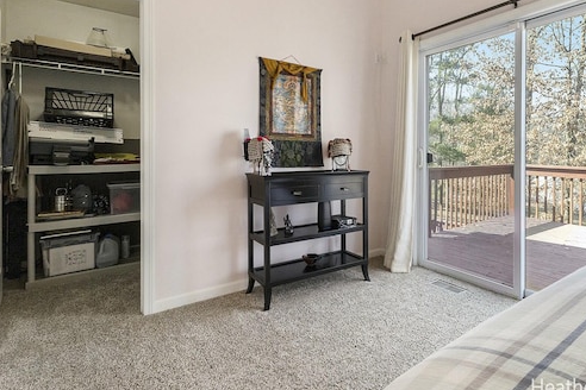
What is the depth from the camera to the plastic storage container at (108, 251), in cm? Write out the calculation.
Opposite edges: (108, 234), (108, 266)
Actual size parallel to the image plane ≈ 29.5 cm
Size in the image = 266 − 234 = 32 px
Focal length ≈ 350 px
Distance from the camera = focal length × actual size ÷ size in the image = 350 × 29.5 ÷ 32 = 322.7 cm
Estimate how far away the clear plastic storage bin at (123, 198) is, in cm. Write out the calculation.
Opposite edges: (108, 198), (140, 198)
Actual size parallel to the image plane ≈ 29.4 cm
Size in the image = 140 − 108 = 32 px
Distance from the camera = focal length × actual size ÷ size in the image = 350 × 29.4 ÷ 32 = 321.6 cm
